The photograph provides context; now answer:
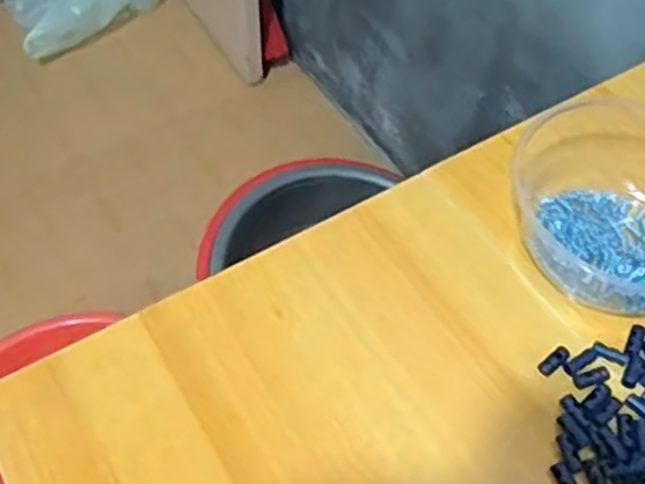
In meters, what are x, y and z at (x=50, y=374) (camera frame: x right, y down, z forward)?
(-0.143, 0.069, 0.387)

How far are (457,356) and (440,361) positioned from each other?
1.1cm

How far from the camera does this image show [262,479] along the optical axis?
364mm

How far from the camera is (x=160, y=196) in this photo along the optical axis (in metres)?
1.154

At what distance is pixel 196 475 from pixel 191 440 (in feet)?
0.057

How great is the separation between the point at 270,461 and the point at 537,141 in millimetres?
284

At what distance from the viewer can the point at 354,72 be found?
1109mm

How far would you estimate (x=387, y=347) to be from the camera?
1.333 ft

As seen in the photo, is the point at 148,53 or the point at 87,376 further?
the point at 148,53

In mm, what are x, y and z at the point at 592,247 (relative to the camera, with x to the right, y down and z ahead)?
(157, 3, 445)

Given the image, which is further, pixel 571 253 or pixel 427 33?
pixel 427 33

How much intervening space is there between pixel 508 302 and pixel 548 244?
4.2 centimetres

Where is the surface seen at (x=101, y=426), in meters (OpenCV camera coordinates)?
(-0.111, 0.092, 0.371)

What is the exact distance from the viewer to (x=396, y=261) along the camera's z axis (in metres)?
0.438

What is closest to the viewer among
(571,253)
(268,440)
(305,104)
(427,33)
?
(268,440)

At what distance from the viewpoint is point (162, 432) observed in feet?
1.224

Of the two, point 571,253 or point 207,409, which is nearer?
point 207,409

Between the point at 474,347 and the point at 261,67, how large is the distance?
2.801 ft

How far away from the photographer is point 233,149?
3.811 feet

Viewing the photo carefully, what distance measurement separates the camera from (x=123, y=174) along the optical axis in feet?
3.845

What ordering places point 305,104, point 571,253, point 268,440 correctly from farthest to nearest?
1. point 305,104
2. point 571,253
3. point 268,440

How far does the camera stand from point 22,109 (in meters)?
1.219

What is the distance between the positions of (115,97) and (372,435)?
3.187 feet
